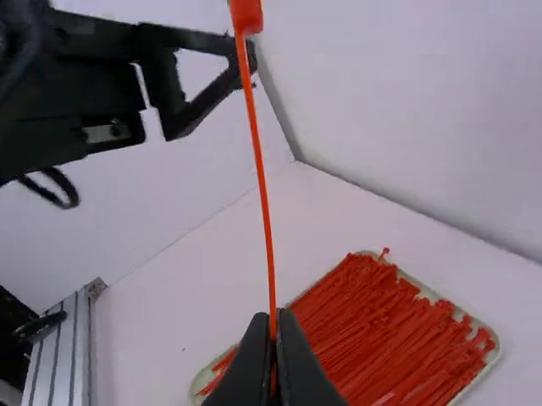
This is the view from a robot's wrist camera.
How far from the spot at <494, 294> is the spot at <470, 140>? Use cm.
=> Just about 21.6cm.
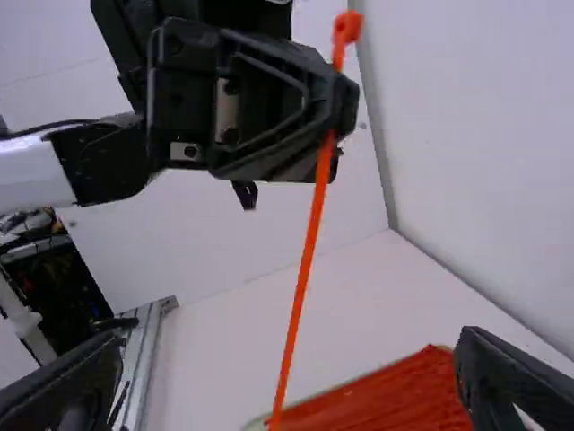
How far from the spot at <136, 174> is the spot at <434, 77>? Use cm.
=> Just about 59.7cm.
